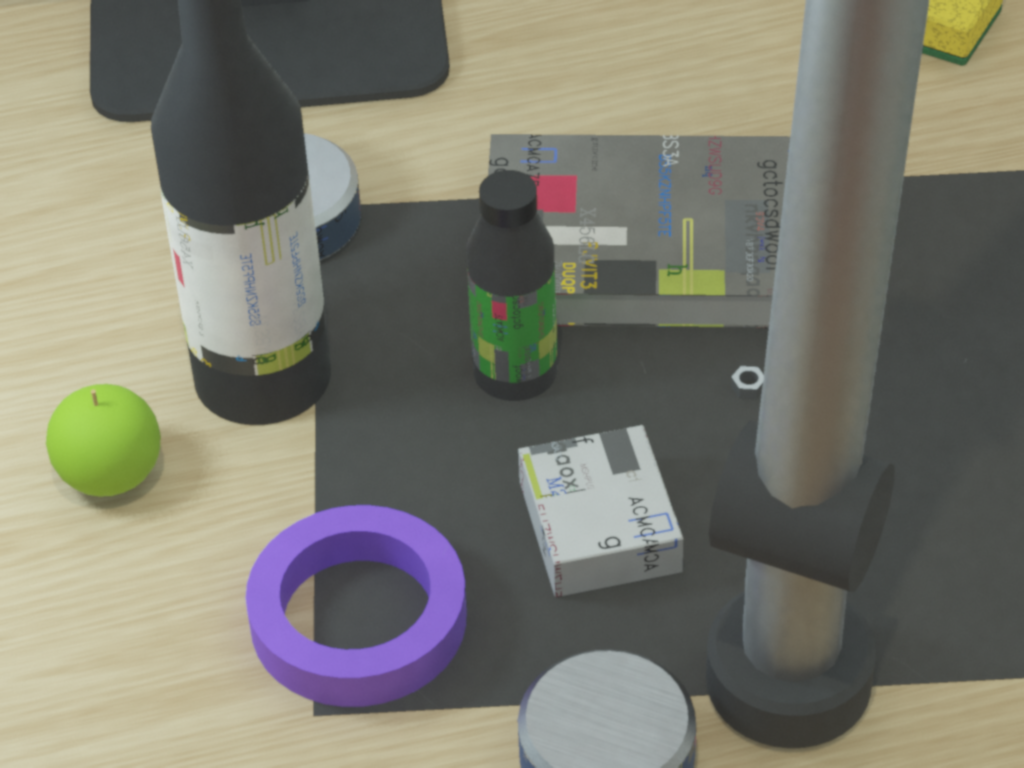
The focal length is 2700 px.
How wide does the hand have to open to take the bottle @ (512,290)? Tell me briefly. -> The physical width of the bottle @ (512,290) comes out to 0.05 metres.
Please work out how wide the box @ (600,511) is. Tell me briefly. -> From the image, the width of the box @ (600,511) is estimated at 0.07 metres.
Measure the straight-line distance from the box @ (600,511) to the book @ (657,224). Tell me briefly. -> Going straight from the box @ (600,511) to the book @ (657,224) covers 0.22 metres.
Any idea how wide the roll of tape @ (366,666) is? Tell me briefly. -> The physical width of the roll of tape @ (366,666) comes out to 0.11 metres.
